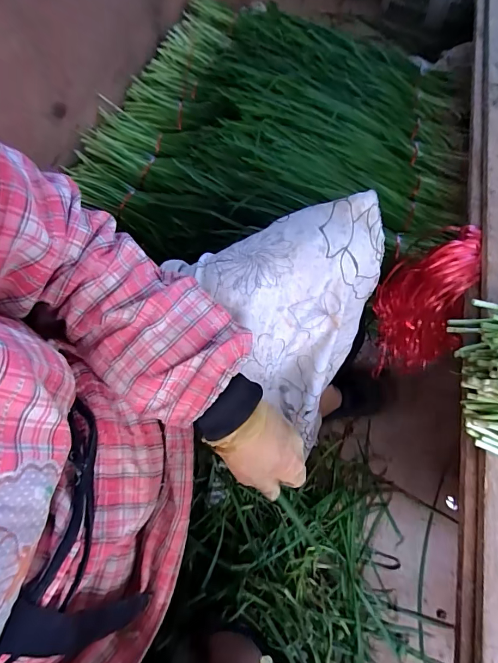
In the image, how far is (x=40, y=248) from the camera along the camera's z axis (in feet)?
0.881

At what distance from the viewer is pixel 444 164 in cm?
78.1

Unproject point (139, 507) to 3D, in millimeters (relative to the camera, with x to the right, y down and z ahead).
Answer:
(-89, 142, 317)

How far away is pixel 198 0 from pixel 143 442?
1.083m

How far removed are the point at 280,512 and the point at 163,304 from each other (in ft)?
1.671

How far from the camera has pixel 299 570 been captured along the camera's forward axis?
61.8cm

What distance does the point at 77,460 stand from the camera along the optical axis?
1.004ft

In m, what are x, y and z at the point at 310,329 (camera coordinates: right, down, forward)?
(0.068, -0.003, 0.433)

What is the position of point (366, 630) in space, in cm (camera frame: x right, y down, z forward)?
(19.0, 48.5, 63.4)

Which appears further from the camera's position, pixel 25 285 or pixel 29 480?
pixel 25 285

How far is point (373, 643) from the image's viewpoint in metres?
0.633

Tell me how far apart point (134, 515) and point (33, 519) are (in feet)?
0.328

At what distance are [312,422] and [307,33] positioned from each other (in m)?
0.840

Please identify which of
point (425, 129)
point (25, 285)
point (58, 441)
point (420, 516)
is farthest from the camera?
point (425, 129)

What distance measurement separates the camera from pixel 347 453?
2.462 ft

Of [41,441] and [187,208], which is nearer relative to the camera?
[41,441]

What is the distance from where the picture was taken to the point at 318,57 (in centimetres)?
82.1

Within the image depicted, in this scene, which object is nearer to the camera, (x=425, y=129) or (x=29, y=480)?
(x=29, y=480)

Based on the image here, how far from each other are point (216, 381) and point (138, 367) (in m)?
0.065

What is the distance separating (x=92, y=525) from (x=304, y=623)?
470mm

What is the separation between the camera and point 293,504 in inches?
27.17

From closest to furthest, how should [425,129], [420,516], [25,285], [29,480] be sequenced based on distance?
[29,480], [25,285], [420,516], [425,129]

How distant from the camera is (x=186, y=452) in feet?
1.220
